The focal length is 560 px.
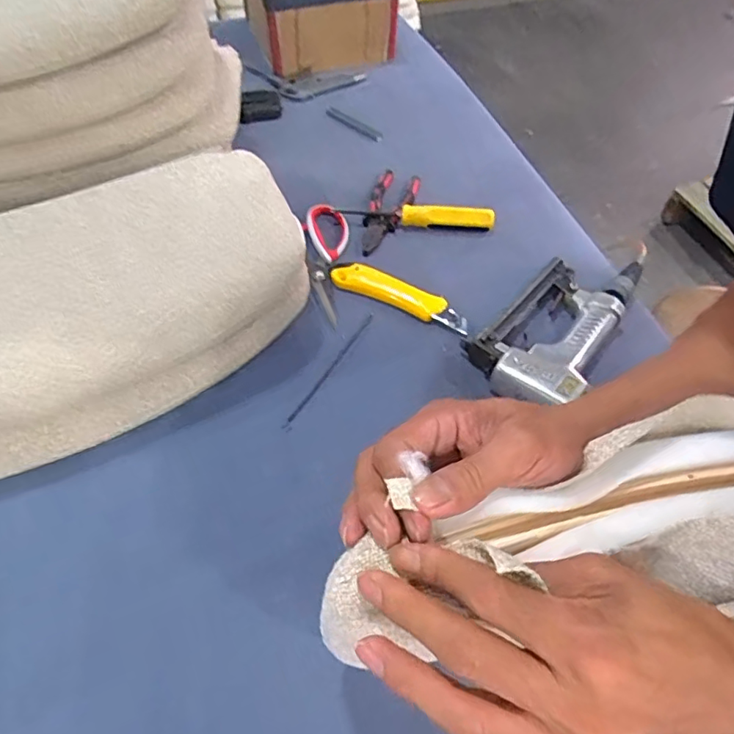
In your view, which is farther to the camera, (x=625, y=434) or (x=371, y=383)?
(x=371, y=383)

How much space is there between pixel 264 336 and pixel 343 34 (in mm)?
590

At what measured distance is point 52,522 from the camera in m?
0.474

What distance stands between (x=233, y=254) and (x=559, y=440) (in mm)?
338

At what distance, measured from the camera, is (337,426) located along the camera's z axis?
538 mm

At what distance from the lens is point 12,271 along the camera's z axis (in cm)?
48.7

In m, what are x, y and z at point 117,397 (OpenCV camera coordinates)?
(-0.220, 0.027, 0.490)

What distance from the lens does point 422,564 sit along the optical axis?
23.9 centimetres

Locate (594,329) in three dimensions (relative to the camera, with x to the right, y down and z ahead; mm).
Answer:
(237, -39, 578)

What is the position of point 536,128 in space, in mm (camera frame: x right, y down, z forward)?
(665, -932, 2173)

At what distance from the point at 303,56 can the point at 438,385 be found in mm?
605

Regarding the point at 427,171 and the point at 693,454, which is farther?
the point at 427,171

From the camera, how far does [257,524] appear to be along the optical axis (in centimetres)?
48.5

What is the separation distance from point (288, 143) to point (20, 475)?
0.548 m

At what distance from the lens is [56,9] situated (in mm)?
469

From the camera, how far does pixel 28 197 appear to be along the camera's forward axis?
0.611m

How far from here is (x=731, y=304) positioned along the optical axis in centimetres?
36.2

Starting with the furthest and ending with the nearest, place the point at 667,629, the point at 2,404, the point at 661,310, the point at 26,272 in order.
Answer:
1. the point at 661,310
2. the point at 26,272
3. the point at 2,404
4. the point at 667,629

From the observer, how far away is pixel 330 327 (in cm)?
60.6

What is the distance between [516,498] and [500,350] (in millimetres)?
301

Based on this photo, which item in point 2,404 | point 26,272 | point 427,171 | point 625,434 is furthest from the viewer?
point 427,171

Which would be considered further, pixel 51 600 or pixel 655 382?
pixel 51 600

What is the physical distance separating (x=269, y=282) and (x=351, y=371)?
0.129m
